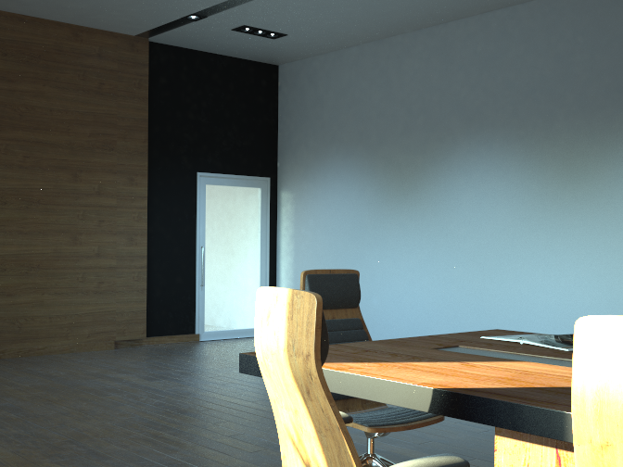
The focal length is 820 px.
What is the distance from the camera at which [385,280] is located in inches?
387

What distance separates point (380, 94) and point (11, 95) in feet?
13.9

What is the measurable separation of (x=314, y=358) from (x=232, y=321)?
8.75m

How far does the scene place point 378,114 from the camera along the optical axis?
32.7 ft

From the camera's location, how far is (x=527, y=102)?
334 inches

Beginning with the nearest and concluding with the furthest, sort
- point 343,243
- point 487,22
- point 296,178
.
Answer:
point 487,22, point 343,243, point 296,178

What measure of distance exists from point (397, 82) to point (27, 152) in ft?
14.1

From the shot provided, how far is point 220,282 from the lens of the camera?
1068 cm

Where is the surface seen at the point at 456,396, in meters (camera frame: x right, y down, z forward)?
(0.45, 0.50, 2.56)

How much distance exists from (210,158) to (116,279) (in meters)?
2.09

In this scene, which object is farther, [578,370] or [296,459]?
[296,459]

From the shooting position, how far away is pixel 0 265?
8.55m

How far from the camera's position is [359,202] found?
1016cm

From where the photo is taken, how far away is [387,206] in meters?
9.82

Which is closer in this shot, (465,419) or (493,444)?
(465,419)

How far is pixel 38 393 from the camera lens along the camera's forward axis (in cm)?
661

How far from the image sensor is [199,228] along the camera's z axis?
10433mm

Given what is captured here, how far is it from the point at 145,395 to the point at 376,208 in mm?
4269

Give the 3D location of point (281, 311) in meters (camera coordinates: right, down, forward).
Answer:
(-0.09, 0.23, 2.35)

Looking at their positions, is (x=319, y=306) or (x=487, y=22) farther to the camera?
(x=487, y=22)

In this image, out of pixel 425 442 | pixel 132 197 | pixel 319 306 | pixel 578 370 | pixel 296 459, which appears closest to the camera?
pixel 578 370

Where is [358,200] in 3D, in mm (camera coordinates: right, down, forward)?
(570, -402, 10179)

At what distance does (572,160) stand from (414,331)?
2632mm
